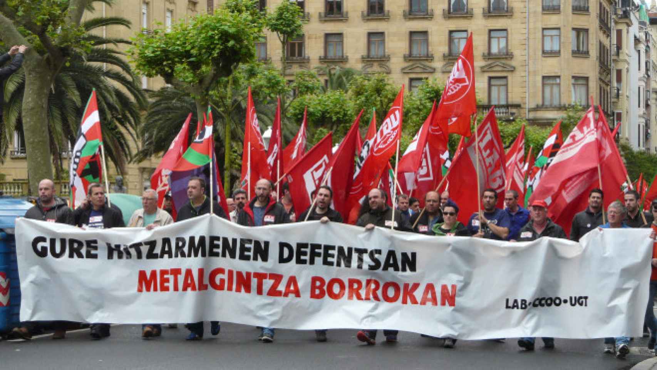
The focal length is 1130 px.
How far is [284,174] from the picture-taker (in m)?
16.2

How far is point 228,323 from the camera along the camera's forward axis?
13.3 m

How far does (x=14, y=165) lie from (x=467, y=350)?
37.2 meters

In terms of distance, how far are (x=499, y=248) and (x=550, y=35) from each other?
53826mm

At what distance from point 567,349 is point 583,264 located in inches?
38.2

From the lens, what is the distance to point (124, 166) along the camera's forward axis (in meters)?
33.6

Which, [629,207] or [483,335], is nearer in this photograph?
[483,335]

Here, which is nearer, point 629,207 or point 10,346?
point 10,346

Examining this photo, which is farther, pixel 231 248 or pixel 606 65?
pixel 606 65

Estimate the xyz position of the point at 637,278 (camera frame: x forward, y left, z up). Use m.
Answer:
(11.00, -3.00, -0.91)

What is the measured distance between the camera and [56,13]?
63.8 ft

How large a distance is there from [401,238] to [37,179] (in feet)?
38.3

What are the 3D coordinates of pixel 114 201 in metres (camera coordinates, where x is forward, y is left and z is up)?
(21.75, 4.12, -0.32)

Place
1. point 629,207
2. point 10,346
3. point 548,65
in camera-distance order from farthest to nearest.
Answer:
1. point 548,65
2. point 629,207
3. point 10,346

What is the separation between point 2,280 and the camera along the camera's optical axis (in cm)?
1145

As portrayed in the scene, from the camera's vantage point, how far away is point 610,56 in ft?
239

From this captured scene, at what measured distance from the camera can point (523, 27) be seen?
206 ft

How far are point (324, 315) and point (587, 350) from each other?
271 cm

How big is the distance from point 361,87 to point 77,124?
2027 cm

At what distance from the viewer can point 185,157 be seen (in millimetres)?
13828

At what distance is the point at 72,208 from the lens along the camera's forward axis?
1415cm

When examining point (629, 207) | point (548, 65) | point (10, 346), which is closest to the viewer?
point (10, 346)

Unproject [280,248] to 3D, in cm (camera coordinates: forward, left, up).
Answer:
(1152, 49, -64)
